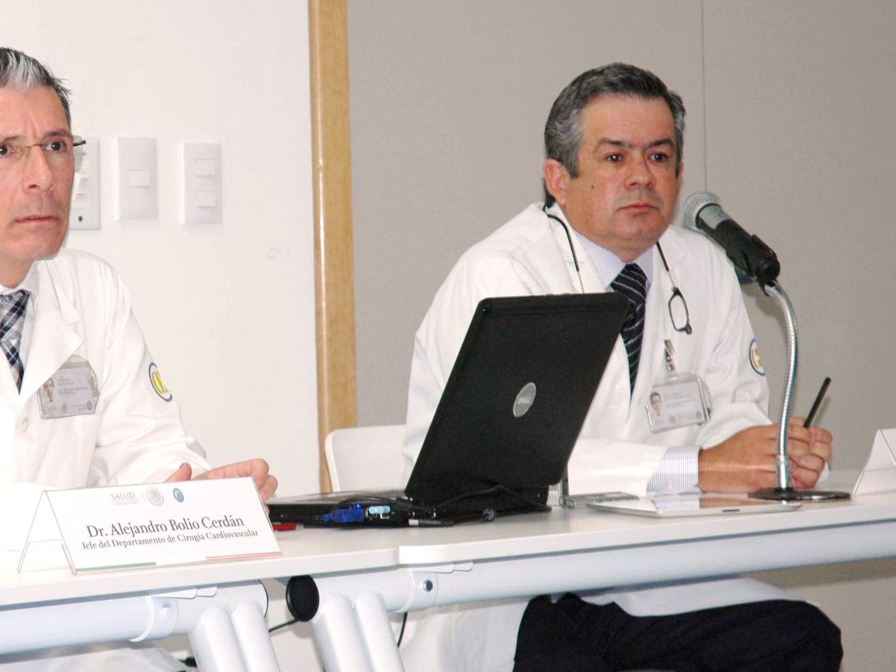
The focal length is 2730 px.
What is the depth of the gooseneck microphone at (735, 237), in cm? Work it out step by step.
Edge pixels: (687, 199), (776, 282)
True size parallel to the image plane ≈ 20.6 cm
Size in the image = √((776 - 687)² + (282 - 199)²) = 122 px
Depth = focal length · true size / size in the image = 2730 · 20.6 / 122 = 461.0 cm
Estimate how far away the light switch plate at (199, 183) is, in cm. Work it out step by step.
Edge pixels: (202, 142), (201, 225)
True size parallel to the image plane ≈ 20.6 cm
Size in the image = √((202 - 201)² + (225 - 142)²) = 83 px
Depth = focal length · true size / size in the image = 2730 · 20.6 / 83 = 677.6 cm
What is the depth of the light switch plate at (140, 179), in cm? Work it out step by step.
Edge pixels: (137, 137), (138, 221)
True size parallel to the image plane ≈ 20.6 cm
Size in the image = √((138 - 137)² + (221 - 137)²) = 84 px
Depth = focal length · true size / size in the image = 2730 · 20.6 / 84 = 669.5 cm
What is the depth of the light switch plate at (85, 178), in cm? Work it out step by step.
Edge pixels: (89, 137), (85, 231)
True size parallel to the image plane ≈ 22.6 cm
Size in the image = √((89 - 85)² + (231 - 137)²) = 94 px
Depth = focal length · true size / size in the image = 2730 · 22.6 / 94 = 656.4 cm
